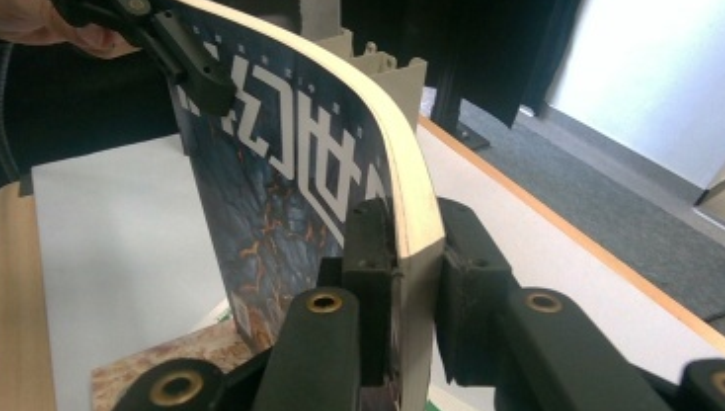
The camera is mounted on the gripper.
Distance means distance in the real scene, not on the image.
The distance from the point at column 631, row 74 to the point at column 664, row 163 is 0.4 m.
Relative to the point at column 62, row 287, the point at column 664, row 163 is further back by 1.2 m.
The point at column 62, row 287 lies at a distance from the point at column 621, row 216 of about 1.7 m.
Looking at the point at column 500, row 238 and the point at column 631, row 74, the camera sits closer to the point at column 500, row 238.
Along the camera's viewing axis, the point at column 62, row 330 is 0.4 m out.
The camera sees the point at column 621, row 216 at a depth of 1.5 m.
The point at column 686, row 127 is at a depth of 1.5 m.
